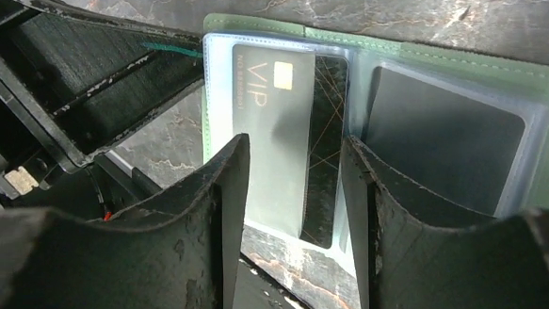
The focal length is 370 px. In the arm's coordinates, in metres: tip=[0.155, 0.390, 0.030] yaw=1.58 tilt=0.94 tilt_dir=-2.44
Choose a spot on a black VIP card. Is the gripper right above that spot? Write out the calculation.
Black VIP card: at (289, 93)
Where the gripper would land: (304, 139)
Error right in the image ≈ -0.006 m
Error up in the image ≈ 0.019 m
Image right, in the arm's axes = (cos(yaw), sin(yaw)) = (cos(1.58), sin(1.58)) = (-0.009, 1.000)
Image up, in the arm's axes = (-sin(yaw), cos(yaw)) = (-1.000, -0.009)
Move = error right × image right + error up × image up = -0.006 × (-0.009, 1.000) + 0.019 × (-1.000, -0.009) = (-0.019, -0.006) m
New position = tip + move = (0.155, 0.390) + (-0.019, -0.006) = (0.136, 0.384) m
Length of the move = √((-0.019)² + (-0.006)²) = 0.01992 m
Lined up (within 0.02 m)? 0.01992 < 0.02, so yes
